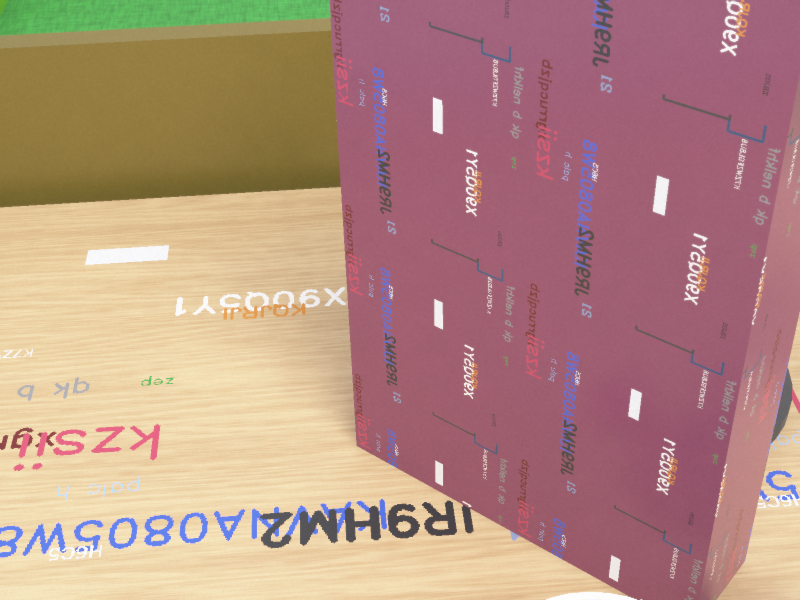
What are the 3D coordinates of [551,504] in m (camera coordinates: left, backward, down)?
(-0.071, -0.574, 0.096)

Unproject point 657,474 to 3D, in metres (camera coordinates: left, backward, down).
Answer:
(-0.109, -0.518, 0.074)

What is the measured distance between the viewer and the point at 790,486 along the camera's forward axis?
24.62 inches

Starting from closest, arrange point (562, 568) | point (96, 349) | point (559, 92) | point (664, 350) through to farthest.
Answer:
point (559, 92), point (664, 350), point (562, 568), point (96, 349)

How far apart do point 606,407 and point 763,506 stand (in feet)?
0.485

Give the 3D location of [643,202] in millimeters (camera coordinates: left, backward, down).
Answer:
(-90, -452, -36)

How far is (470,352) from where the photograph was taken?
0.557 metres

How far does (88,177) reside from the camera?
0.866m

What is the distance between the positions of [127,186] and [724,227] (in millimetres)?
539

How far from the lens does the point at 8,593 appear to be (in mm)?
582

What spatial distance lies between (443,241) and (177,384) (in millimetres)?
235

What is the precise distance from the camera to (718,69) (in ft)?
1.327

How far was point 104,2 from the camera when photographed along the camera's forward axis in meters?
2.866

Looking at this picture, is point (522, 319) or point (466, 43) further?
point (522, 319)

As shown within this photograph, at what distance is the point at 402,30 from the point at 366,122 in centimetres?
5.2

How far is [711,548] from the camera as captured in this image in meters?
0.524

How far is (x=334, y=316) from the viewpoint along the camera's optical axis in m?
0.747

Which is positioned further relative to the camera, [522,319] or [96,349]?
[96,349]

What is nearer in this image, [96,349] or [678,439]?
[678,439]

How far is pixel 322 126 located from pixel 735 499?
0.437 metres

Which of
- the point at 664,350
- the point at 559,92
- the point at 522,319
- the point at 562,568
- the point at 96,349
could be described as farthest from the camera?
the point at 96,349

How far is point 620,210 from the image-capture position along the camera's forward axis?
460 mm

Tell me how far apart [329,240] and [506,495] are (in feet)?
0.905
